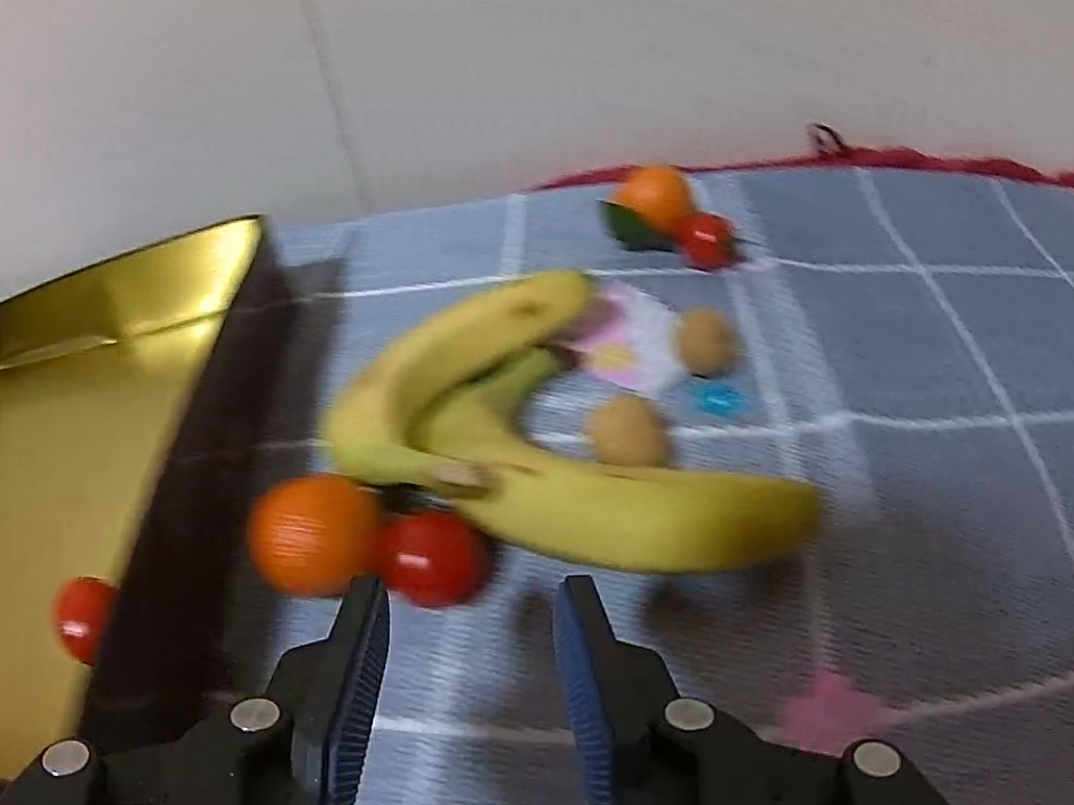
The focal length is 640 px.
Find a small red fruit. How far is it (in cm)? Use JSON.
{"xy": [433, 556], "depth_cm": 17.6}
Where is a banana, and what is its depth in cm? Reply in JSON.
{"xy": [549, 504], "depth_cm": 17.0}
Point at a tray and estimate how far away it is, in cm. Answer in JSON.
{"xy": [75, 429], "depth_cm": 29.4}
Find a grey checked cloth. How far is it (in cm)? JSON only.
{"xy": [995, 414], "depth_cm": 18.6}
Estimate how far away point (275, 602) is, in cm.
19.9
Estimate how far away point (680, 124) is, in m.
0.357
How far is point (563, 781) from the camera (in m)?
0.142
